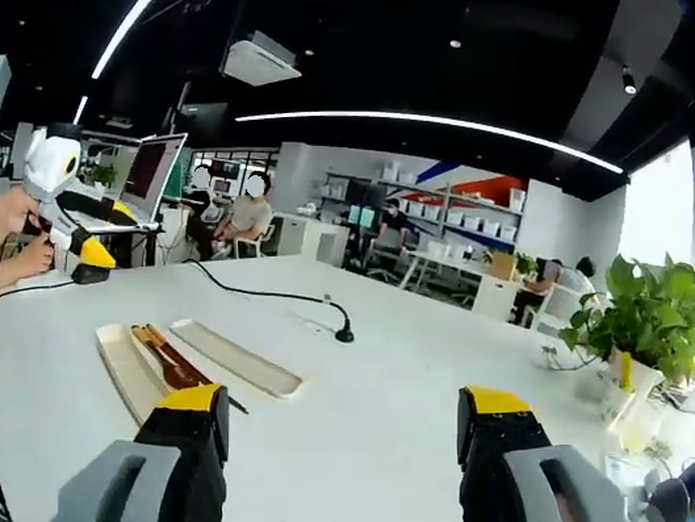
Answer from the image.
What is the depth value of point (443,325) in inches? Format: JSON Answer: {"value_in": 28.6}
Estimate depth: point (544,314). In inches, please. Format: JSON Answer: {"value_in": 80.1}
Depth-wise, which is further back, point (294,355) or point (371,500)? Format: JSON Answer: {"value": "point (294,355)"}
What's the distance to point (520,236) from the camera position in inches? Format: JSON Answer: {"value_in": 166.1}
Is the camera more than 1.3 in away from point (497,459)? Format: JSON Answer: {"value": true}
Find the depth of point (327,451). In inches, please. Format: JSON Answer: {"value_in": 9.4}
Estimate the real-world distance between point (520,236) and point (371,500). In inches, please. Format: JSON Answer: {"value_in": 201.4}
